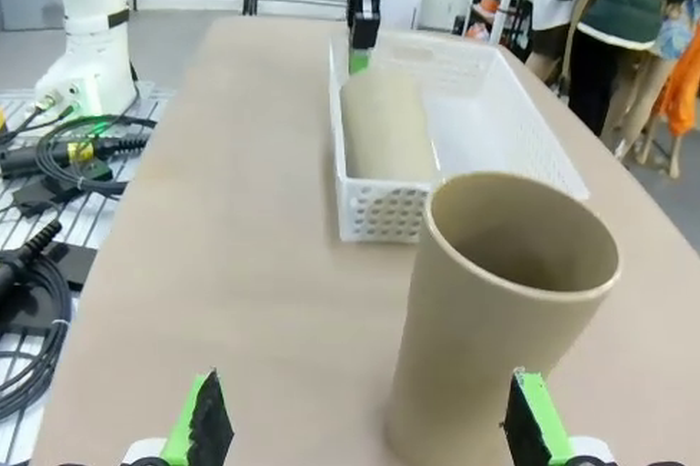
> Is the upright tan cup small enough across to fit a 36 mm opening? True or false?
false
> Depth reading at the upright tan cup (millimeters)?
around 183 mm
